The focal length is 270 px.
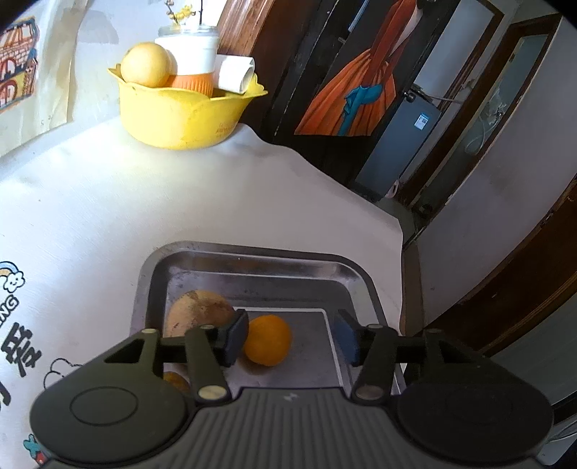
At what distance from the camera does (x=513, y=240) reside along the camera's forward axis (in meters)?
0.693

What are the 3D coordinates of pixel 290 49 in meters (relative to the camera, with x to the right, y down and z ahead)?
(-0.002, -0.443, 0.467)

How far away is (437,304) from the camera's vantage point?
1.016m

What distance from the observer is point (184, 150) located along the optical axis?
1.038 ft

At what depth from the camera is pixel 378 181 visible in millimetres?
1742

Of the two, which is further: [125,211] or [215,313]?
[125,211]

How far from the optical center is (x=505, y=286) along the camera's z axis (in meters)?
0.603

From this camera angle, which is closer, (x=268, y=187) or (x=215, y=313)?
(x=215, y=313)

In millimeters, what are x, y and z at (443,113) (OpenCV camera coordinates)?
(1228, -1105, 1685)

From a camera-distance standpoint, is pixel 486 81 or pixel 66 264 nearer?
pixel 66 264

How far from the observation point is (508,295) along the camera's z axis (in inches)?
22.67

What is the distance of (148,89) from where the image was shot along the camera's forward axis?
0.204 m

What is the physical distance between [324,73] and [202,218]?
1.901 feet

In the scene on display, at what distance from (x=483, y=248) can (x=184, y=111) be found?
3.545ft

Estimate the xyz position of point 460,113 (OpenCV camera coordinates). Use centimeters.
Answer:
(133.6, -108.2, 158.6)

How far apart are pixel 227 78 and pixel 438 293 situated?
113.2cm

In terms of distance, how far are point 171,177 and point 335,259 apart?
201 mm

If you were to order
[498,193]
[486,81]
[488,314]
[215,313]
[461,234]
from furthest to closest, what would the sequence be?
[486,81]
[461,234]
[498,193]
[488,314]
[215,313]

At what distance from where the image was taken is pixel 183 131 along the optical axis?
0.271 metres

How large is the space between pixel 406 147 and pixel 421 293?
0.961 m

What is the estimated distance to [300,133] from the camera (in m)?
0.745

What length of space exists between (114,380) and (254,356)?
0.378 feet

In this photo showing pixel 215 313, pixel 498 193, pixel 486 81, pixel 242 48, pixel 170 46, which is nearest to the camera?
pixel 215 313
